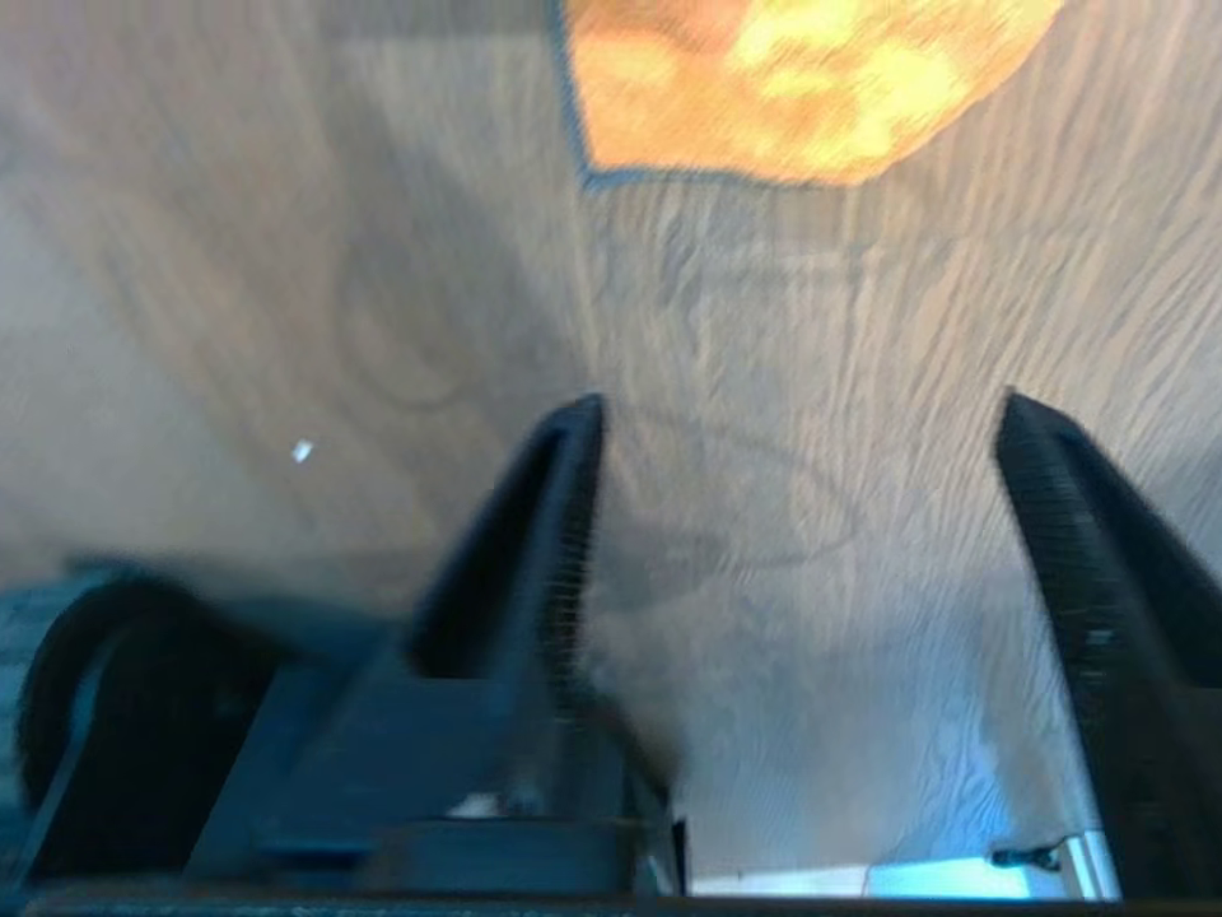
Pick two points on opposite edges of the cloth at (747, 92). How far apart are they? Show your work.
Real size ≈ 13.2 cm
Edges: (574, 92), (992, 92)
Size in pixels = 992 − 574 = 418 px
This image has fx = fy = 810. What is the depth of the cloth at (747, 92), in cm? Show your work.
Distance from the camera = focal length × real size / size in pixels = 810 × 13.2 / 418 = 25.6 cm
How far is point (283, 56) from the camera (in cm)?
23.5
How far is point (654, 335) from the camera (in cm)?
33.4
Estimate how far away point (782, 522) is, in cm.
44.9
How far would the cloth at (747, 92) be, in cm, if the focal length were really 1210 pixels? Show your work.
Distance from the camera = focal length × real size / size in pixels = 1210 × 13.2 / 418 = 38.2 cm
